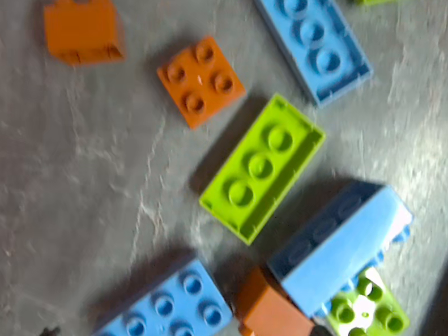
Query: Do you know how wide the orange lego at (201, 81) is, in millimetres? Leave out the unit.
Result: 31
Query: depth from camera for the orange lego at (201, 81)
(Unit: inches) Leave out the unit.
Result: 7
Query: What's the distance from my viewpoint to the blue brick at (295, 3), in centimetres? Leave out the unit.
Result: 20
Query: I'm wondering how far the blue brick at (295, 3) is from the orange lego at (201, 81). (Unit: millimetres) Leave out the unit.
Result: 65
